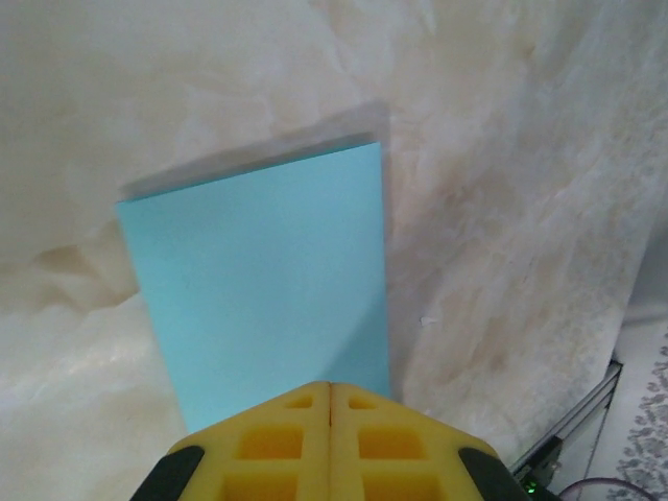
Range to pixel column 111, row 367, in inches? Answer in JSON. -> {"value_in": 4.9}
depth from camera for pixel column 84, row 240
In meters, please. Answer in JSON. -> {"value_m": 0.109}
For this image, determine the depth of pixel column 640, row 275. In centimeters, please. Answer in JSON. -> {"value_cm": 57.5}
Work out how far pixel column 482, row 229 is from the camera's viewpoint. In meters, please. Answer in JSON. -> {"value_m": 0.238}
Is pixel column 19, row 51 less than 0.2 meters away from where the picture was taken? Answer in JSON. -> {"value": true}
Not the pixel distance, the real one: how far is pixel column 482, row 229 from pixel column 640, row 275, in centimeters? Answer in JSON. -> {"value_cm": 49.0}
